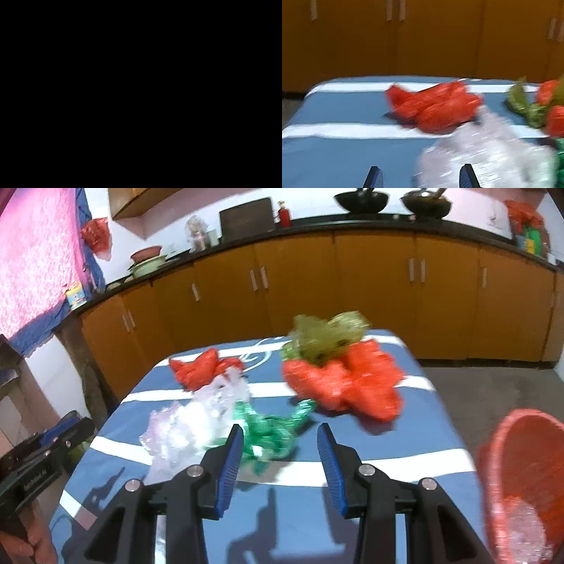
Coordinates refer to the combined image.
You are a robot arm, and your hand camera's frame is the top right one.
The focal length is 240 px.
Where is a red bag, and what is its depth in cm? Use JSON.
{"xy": [434, 104], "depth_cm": 30.6}
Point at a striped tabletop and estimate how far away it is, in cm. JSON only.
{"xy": [329, 162], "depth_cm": 26.1}
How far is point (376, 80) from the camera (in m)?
0.449
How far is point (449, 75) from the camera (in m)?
1.137
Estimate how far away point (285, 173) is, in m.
0.237
